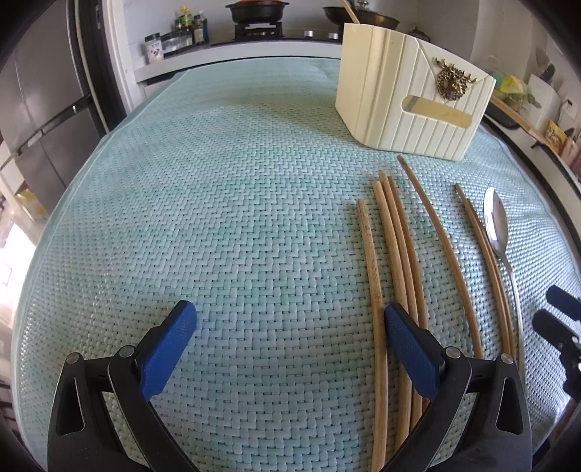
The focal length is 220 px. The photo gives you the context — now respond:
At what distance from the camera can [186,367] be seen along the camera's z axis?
0.306ft

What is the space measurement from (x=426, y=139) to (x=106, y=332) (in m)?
0.319

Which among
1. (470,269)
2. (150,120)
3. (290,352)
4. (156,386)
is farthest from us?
(150,120)

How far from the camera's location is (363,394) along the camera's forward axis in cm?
8.7

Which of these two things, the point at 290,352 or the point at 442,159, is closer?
the point at 290,352

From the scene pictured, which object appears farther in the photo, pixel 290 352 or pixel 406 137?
pixel 406 137

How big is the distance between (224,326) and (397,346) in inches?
3.46

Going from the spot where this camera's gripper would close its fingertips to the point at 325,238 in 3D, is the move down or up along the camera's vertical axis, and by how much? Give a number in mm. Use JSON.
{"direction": "up", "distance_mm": 36}

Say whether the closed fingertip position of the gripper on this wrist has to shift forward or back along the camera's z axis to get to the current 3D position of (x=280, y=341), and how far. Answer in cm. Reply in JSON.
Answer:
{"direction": "back", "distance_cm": 2.6}

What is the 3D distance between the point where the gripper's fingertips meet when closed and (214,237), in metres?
0.061

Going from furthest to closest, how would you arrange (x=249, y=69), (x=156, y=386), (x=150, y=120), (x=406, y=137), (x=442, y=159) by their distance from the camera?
(x=249, y=69)
(x=150, y=120)
(x=442, y=159)
(x=406, y=137)
(x=156, y=386)

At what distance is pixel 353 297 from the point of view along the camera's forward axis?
118mm

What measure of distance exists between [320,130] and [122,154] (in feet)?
0.800

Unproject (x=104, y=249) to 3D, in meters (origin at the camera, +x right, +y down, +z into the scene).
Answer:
(-0.146, 0.007, 0.132)

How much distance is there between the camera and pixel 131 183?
174 mm

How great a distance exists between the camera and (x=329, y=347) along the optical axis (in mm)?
102

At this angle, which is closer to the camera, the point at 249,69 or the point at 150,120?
the point at 150,120

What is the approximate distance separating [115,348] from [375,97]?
274mm

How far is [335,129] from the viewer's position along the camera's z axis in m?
0.227

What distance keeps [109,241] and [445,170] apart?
1.061 feet

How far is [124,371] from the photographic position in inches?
2.05

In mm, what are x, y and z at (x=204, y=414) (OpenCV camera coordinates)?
(-41, 85, 79)

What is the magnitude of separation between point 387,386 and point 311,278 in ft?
0.244

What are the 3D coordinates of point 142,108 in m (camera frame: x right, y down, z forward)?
(-0.279, -0.252, 0.306)

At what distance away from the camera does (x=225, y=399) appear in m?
0.086

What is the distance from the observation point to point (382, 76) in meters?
0.140

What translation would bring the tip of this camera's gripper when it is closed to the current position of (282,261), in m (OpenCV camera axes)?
(-0.003, -0.022, 0.000)
